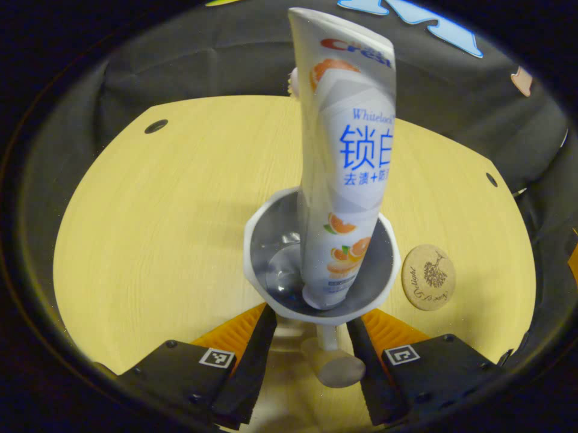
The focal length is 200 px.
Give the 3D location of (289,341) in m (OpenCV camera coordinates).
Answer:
(-0.002, 0.138, 0.149)

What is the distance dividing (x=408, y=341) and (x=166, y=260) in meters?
0.233

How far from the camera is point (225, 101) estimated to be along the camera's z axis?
0.362 metres

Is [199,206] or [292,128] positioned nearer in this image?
[199,206]

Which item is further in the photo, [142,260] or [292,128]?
[292,128]

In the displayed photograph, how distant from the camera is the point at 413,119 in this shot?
39.1 cm

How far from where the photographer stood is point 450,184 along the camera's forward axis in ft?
0.910

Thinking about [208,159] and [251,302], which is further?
[208,159]

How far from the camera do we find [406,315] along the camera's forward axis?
165 millimetres

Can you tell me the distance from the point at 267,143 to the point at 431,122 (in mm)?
481

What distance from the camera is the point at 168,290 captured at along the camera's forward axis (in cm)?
16.6

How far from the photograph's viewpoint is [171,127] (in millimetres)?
307

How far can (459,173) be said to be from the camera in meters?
0.304

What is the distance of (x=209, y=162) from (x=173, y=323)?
0.789 feet

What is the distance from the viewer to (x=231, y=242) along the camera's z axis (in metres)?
0.197

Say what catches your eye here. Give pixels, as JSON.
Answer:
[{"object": "white round cup", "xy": [279, 269]}]

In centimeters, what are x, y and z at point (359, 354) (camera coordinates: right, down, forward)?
(3.8, 8.8, 7.6)

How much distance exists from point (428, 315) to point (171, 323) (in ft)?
0.993
